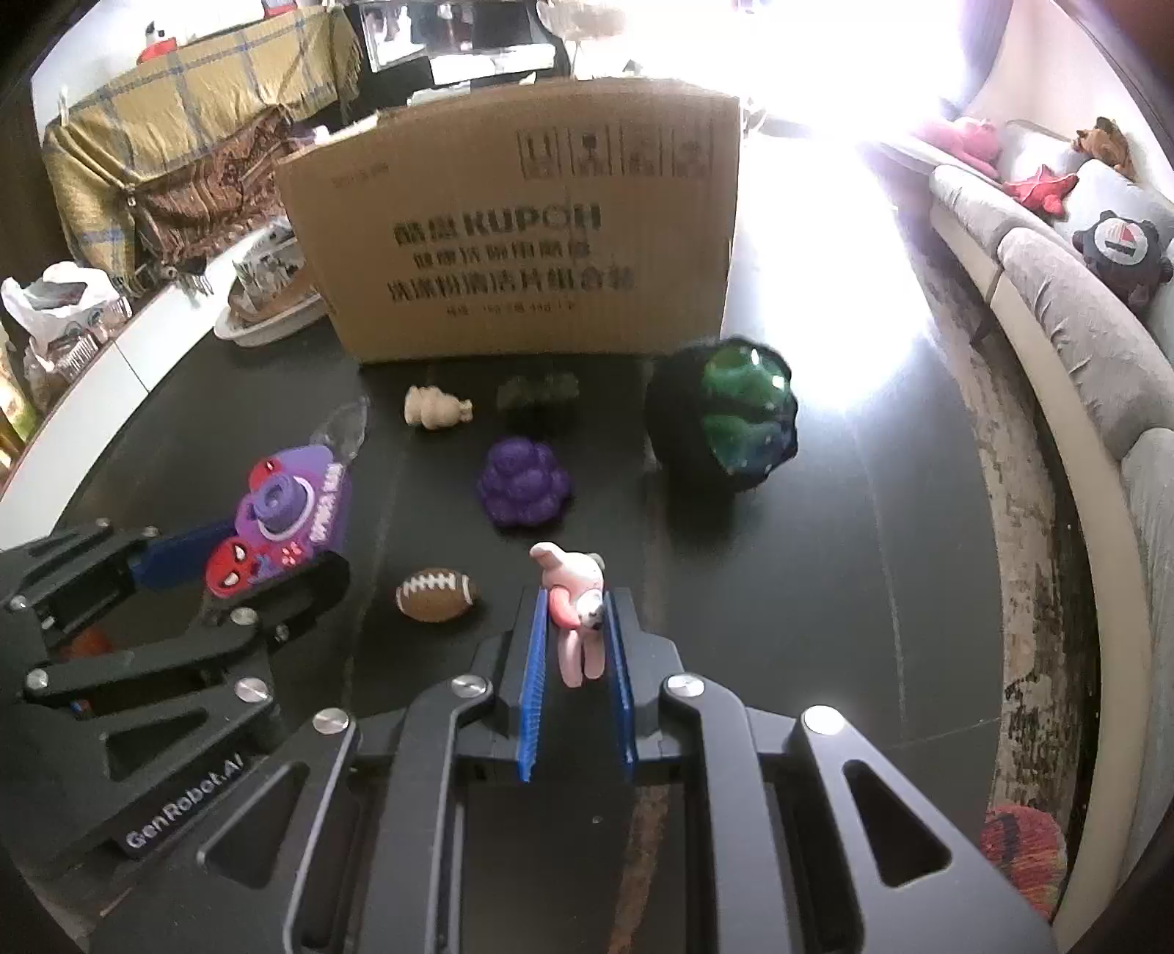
**How far is the toy football seen at (437, 595) from where the picture was taken?**
6.2 in

**What gripper opening do I need for the toy football seen at (437, 595)?**
0.8 in

**Quick one: depth of the black-green ball seen at (727, 412)?**
6.0 in

